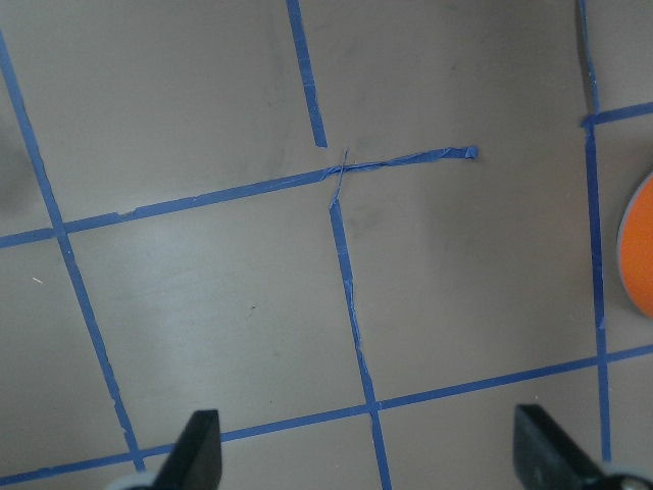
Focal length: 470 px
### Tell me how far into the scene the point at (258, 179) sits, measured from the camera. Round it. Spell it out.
forty-two centimetres

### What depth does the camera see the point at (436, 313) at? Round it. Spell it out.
forty-five centimetres

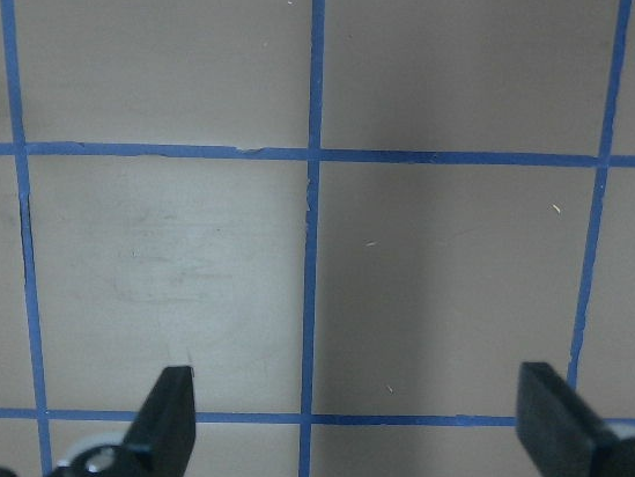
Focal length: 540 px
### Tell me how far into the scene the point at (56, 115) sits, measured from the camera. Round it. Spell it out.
forty-three centimetres

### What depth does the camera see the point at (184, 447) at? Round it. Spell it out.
thirteen centimetres

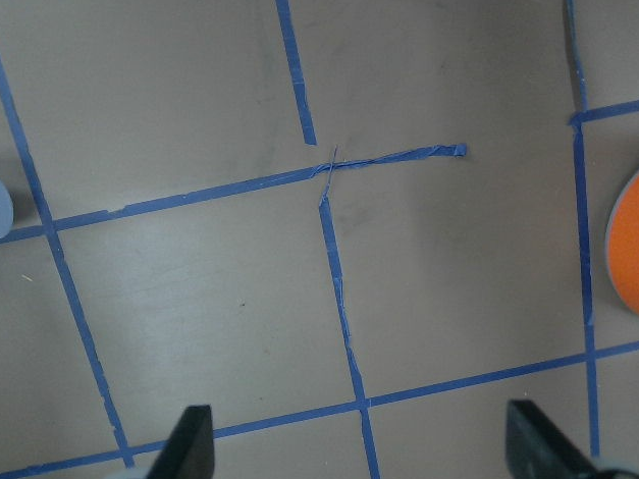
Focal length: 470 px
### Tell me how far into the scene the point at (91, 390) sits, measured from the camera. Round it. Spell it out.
forty-six centimetres

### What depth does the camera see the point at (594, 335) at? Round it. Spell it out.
forty-seven centimetres

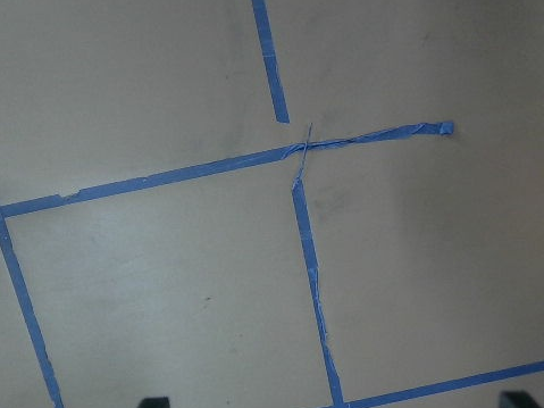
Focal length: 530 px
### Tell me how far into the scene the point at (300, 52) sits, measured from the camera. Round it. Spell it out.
forty-two centimetres

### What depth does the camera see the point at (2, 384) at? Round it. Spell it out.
forty-six centimetres

